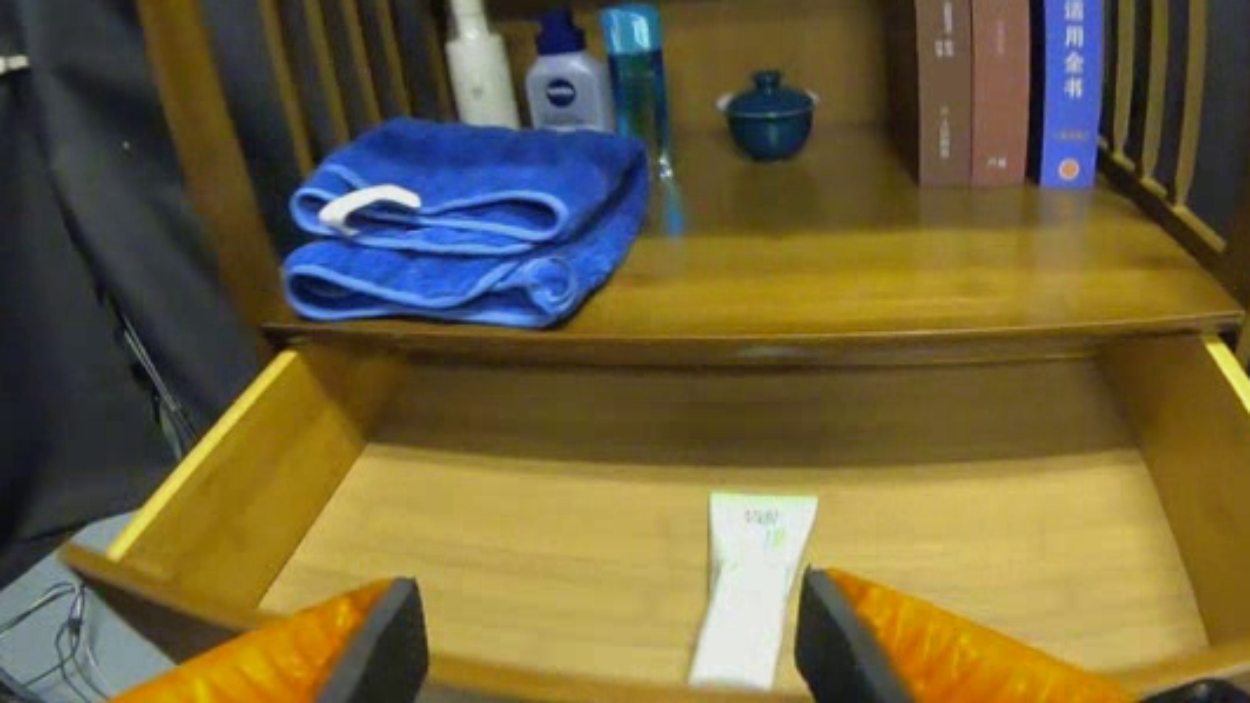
the folded blue towel width estimate - 19.7 cm
front-most of the countertop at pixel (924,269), the white tube - the white tube
the small dark blue lidded pot depth - 52.5 cm
